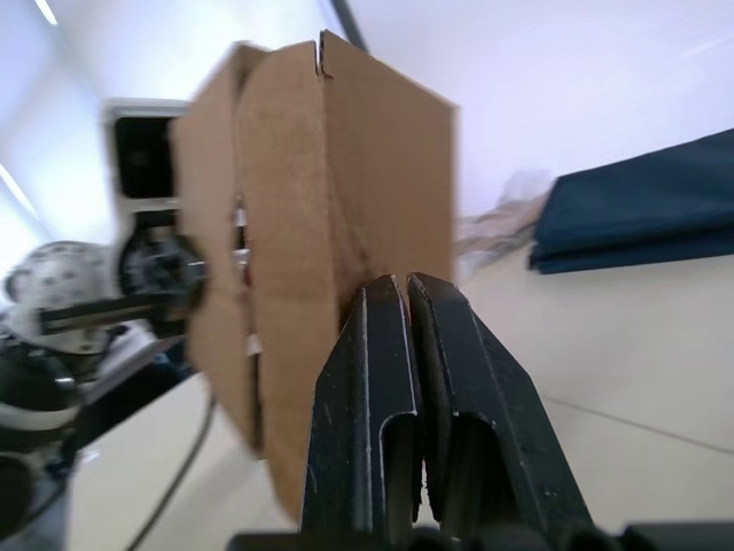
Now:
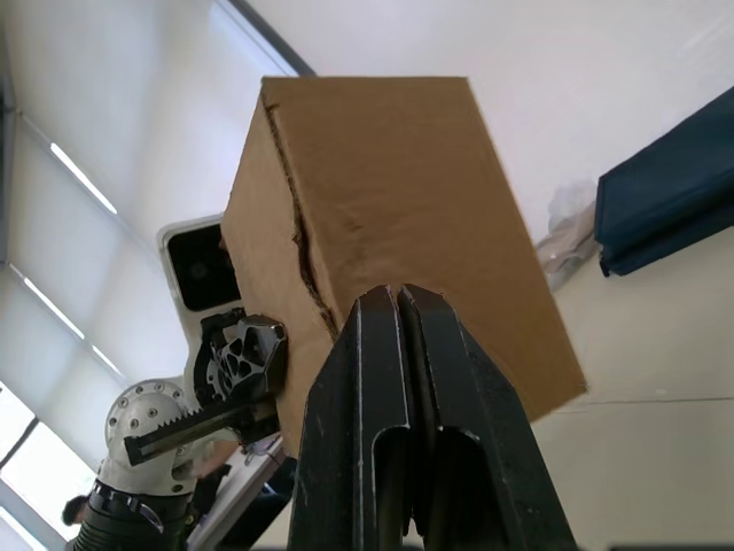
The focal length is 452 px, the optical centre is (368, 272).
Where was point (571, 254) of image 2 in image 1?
[507, 238]
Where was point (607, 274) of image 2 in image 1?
[530, 268]
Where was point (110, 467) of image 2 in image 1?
[21, 323]
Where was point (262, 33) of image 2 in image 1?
out of view
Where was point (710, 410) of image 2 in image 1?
[562, 409]
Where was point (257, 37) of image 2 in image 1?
out of view
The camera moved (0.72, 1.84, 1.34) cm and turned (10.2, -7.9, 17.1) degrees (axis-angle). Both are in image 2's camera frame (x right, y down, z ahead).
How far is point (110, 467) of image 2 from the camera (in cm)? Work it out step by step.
Same point in image 1: (21, 323)
Lens distortion: too large to triangulate
Depth by eye: about 27.3 cm
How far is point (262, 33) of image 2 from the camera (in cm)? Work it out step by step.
Same point in image 1: out of view, so can't triangulate
Depth by eye: about 96.3 cm
